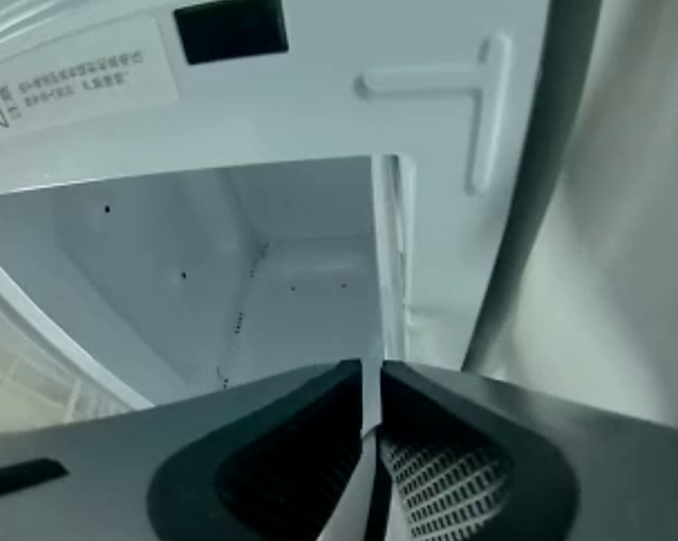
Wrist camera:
Let me know the depth of the spot at pixel (603, 79).
(A) 6.1 cm (B) 11.7 cm (C) 22.6 cm (D) 3.1 cm
Answer:
A
Estimate the true distance between the spot at pixel (332, 307) and the spot at pixel (448, 390).
(A) 32.0 cm (B) 18.8 cm (C) 92.2 cm (D) 54.3 cm
Answer:
A
Quick one: the spot at pixel (538, 374) or the spot at pixel (448, 390), which is farther out from the camera?
(A) the spot at pixel (448, 390) (B) the spot at pixel (538, 374)
Answer:
B
The spot at pixel (468, 146) and the spot at pixel (318, 385): which one is nearer to the camera?
(A) the spot at pixel (318, 385) (B) the spot at pixel (468, 146)
Answer:
B
Has the spot at pixel (482, 179) got more than 20 cm of space between it and the camera?
(A) Yes (B) No
Answer:
B
Where along the depth axis is the spot at pixel (332, 307), counting from the camera?
(A) 83.2 cm (B) 40.8 cm
Answer:
B
What's the as-the-crow-flies distance from the spot at pixel (603, 79) to the spot at pixel (482, 179)?
(A) 6.8 cm (B) 4.2 cm
Answer:
B
